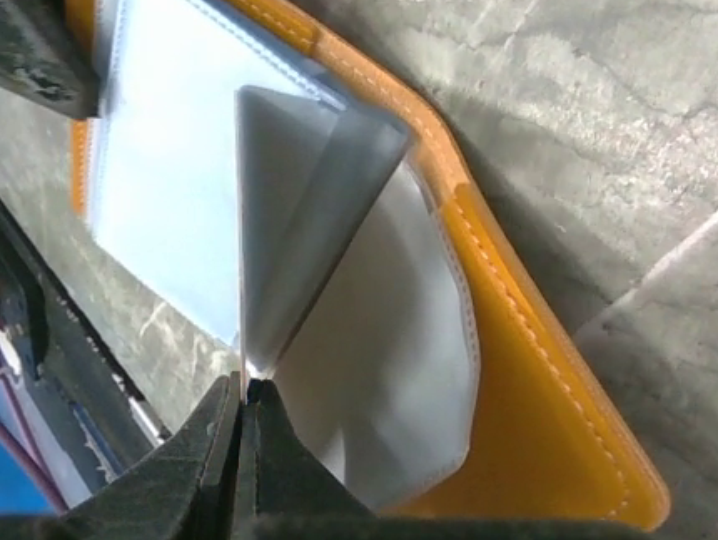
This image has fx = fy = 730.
<question>Work out how far left or right the card holder at column 558, row 463 is from the claw. No need to be exact. Use a full sentence.</question>
<answer>I need to move sideways to line up with the card holder at column 558, row 463, and the move is 5 centimeters right.</answer>
<question>What's the z-distance of the card holder at column 558, row 463 from the camera? No need to be exact. Use a full sentence.</question>
<answer>Looking through the camera, the card holder at column 558, row 463 is about 11 centimeters away.</answer>
